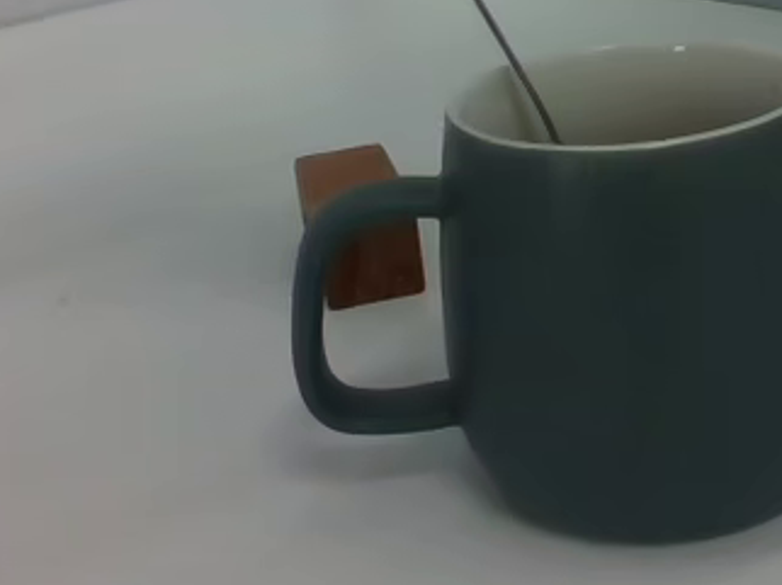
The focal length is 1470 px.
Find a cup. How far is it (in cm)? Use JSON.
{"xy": [659, 307], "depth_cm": 28.2}
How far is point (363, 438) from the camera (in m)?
0.356
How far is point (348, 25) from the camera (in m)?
0.785
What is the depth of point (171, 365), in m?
0.406
